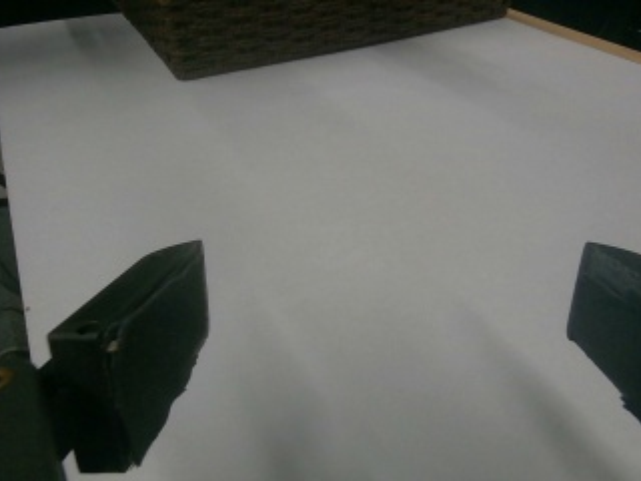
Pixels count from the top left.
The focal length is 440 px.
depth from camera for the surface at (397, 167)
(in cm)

26.6 cm, roughly.

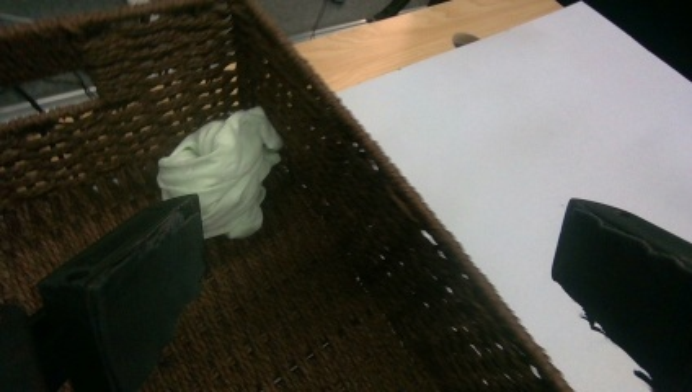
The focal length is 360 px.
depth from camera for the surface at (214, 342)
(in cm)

21.5 cm, roughly.

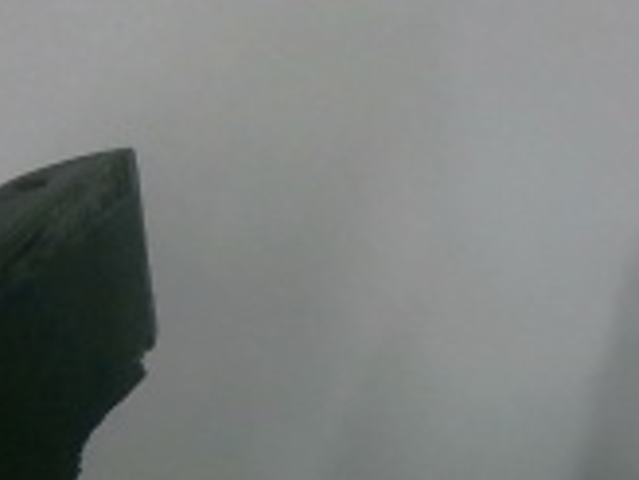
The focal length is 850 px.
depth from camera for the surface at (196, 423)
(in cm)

14.7 cm, roughly.

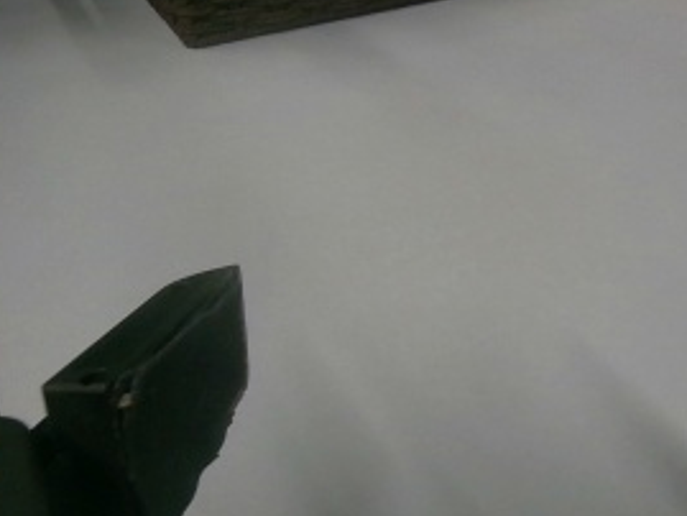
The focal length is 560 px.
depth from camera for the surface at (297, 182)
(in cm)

25.4 cm, roughly.

